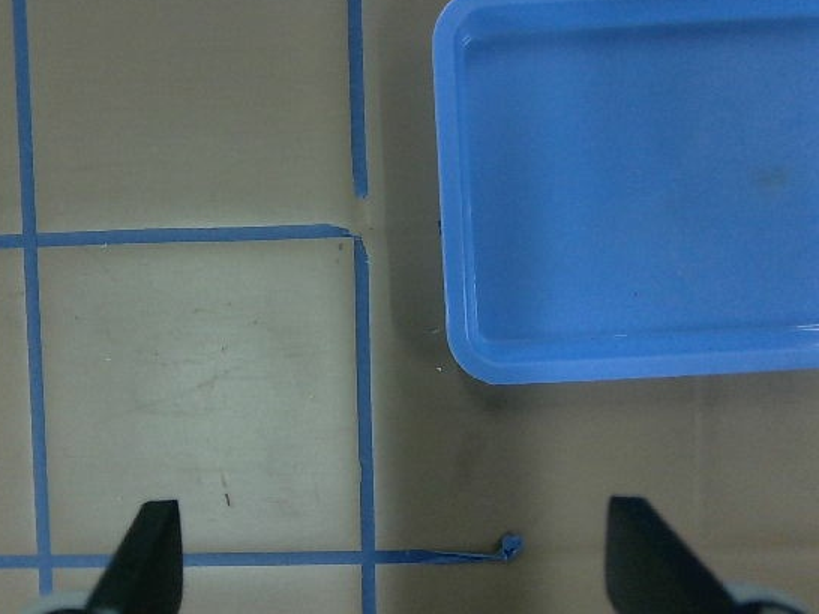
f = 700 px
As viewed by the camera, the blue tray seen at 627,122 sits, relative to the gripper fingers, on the right.
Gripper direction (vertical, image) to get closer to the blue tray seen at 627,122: up.
